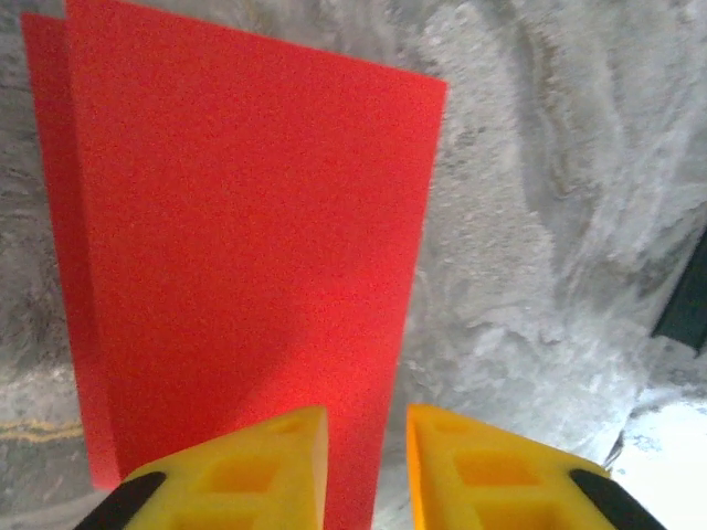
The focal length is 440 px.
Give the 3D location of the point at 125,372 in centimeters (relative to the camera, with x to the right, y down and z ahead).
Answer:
(-4.7, 2.2, 8.7)

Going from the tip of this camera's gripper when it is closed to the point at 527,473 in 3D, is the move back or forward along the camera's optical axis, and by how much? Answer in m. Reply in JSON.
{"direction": "back", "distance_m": 0.029}

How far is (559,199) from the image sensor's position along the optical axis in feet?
0.655

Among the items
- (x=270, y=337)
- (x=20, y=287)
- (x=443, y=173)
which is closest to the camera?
(x=20, y=287)

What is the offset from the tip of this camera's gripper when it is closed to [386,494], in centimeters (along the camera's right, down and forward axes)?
(1.2, 7.4, 11.3)

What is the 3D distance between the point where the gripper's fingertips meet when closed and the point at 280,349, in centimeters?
3.1

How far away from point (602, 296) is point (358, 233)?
0.253m

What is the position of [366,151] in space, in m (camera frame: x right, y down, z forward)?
(0.002, -0.027, 0.103)

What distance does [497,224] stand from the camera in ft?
0.572

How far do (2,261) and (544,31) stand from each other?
0.536 ft

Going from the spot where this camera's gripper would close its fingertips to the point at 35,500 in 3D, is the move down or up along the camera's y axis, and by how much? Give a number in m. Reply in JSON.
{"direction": "down", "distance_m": 0.018}

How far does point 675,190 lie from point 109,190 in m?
0.362

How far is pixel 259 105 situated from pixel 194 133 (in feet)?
0.044

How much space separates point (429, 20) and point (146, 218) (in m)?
0.087

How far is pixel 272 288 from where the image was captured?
101 millimetres

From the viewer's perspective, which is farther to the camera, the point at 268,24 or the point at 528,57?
the point at 528,57

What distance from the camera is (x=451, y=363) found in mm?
195

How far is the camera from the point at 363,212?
4.35 inches

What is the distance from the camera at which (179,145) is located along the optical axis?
0.250ft

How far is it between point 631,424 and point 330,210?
2.295 ft

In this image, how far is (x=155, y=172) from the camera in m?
0.076

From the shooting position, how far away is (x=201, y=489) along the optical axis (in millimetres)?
61

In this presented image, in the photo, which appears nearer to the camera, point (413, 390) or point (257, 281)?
point (257, 281)

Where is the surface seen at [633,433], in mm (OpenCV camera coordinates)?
(398, 243, 621)

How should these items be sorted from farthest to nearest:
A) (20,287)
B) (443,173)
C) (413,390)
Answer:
(413,390) → (443,173) → (20,287)

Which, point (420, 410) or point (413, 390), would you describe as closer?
point (420, 410)

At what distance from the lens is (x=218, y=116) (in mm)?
78
